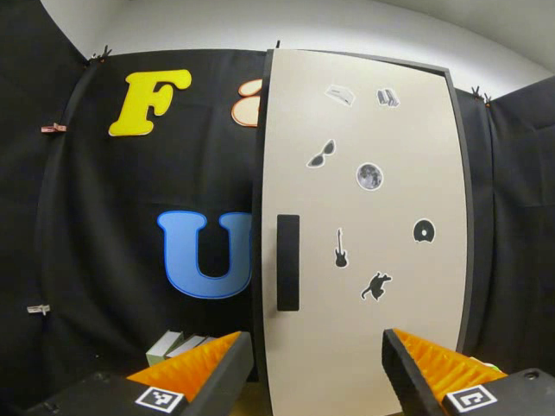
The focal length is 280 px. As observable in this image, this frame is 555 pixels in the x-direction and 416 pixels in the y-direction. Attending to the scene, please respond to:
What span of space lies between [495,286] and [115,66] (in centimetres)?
200.1

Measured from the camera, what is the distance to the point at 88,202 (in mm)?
805

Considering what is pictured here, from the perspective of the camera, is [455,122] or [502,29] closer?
[455,122]

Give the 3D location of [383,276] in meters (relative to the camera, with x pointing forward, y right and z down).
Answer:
(0.416, 0.171, 0.129)

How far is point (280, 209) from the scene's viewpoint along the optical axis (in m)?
0.44

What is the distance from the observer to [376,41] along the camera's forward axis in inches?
44.19

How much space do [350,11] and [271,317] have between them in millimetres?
1697

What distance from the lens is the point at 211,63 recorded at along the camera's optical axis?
0.95 m

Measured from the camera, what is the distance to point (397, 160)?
43.6 centimetres

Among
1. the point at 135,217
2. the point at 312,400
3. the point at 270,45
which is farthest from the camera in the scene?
the point at 270,45

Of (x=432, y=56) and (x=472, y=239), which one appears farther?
(x=432, y=56)

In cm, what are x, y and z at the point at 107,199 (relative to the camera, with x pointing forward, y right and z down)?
(82.7, -59.0, -2.9)

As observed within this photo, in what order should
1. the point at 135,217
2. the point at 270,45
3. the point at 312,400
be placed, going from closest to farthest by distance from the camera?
1. the point at 312,400
2. the point at 135,217
3. the point at 270,45

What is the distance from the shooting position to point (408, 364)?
0.324 feet

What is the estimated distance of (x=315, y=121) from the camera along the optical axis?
0.46 meters

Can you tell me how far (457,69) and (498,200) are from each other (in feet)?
2.94

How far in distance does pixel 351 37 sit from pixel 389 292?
1.35 m

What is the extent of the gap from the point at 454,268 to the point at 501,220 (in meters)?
0.87

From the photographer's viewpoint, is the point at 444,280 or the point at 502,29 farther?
the point at 502,29

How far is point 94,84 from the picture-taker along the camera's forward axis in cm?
86.9

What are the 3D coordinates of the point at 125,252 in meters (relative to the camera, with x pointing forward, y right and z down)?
(0.815, -0.510, 0.166)

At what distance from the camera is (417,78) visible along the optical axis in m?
0.46

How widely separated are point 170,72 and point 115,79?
0.25m
